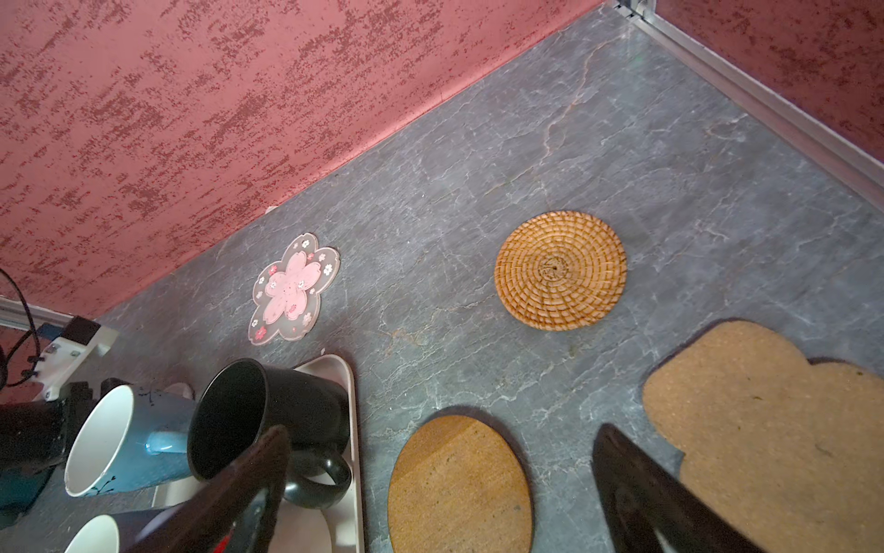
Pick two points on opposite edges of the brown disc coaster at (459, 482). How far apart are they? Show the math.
Actual span ≈ 10.8 cm
Edge pixels: (389, 483), (530, 483)
Apparent span = 530 − 389 = 141 px
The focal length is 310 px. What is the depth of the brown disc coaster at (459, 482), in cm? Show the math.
Depth = focal length × actual span ÷ apparent span = 310 × 10.8 ÷ 141 = 23.7 cm
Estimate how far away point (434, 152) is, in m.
0.41
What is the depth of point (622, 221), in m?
0.27
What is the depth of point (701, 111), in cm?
27.5
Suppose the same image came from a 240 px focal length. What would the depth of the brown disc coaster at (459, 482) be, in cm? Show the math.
Depth = focal length × actual span ÷ apparent span = 240 × 10.8 ÷ 141 = 18.4 cm
